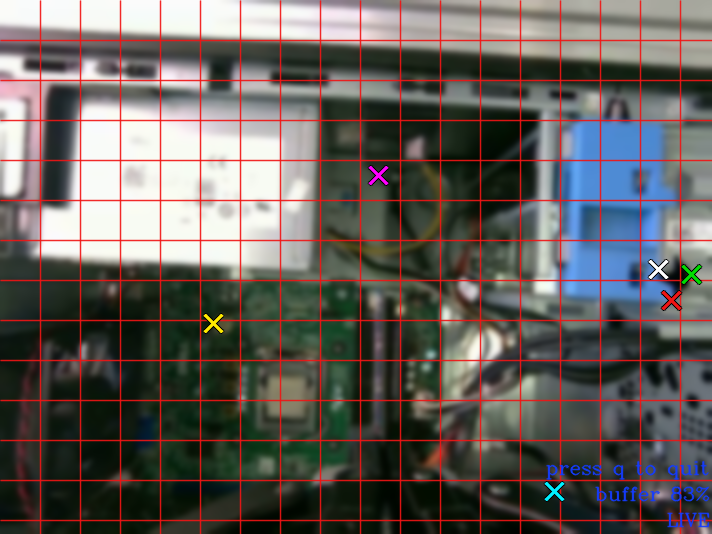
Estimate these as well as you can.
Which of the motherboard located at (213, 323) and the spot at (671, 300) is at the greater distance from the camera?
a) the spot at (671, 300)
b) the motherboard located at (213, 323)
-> b)
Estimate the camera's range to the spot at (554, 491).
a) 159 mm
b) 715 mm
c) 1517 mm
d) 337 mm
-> d)
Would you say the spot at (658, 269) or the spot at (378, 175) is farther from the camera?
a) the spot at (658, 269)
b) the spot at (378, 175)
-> b)
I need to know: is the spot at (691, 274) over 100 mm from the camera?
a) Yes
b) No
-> a)
